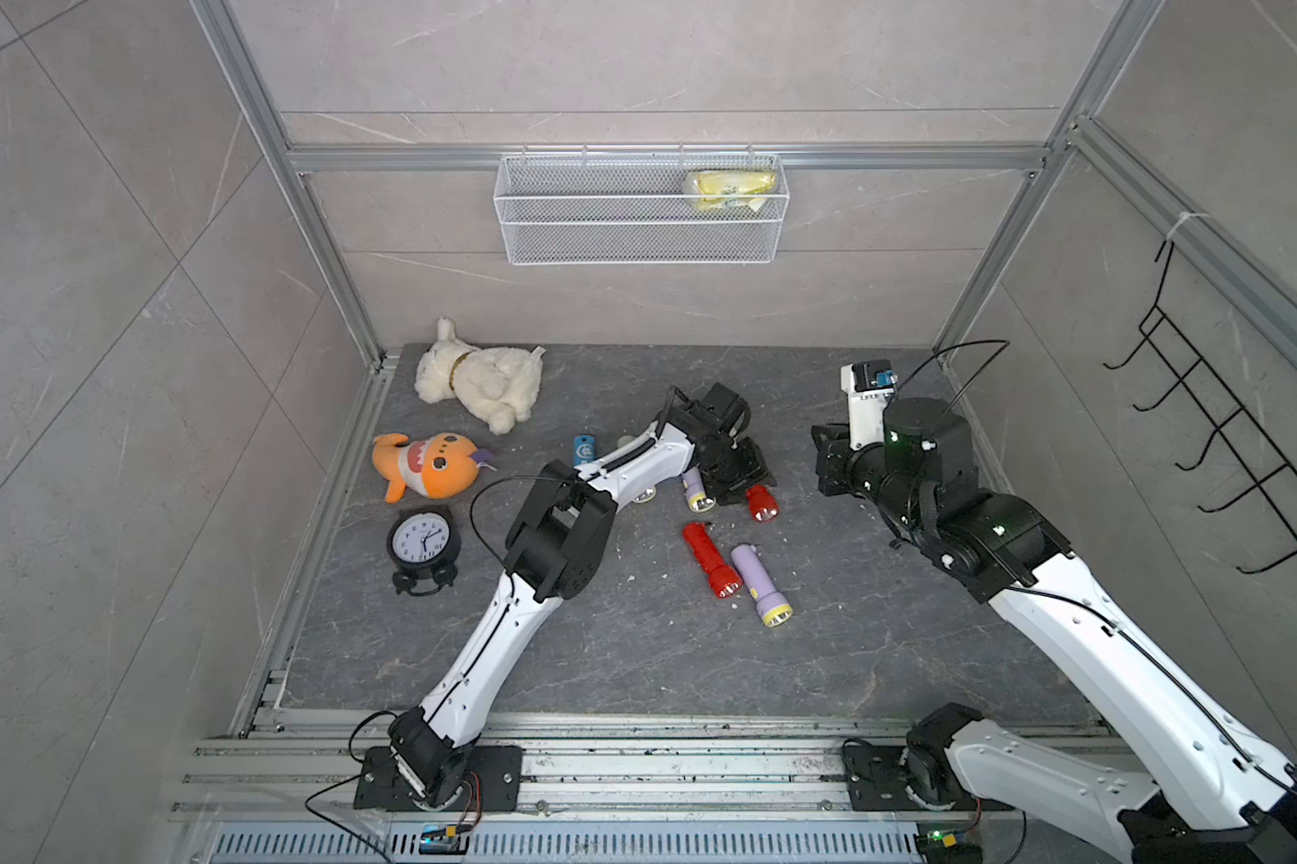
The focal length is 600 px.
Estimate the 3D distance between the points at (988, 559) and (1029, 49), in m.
0.762
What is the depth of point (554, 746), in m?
0.783
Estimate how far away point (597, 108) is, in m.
0.901
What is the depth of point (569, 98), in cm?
88.9
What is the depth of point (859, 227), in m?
1.058
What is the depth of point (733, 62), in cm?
84.5
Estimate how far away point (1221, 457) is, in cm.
70.2
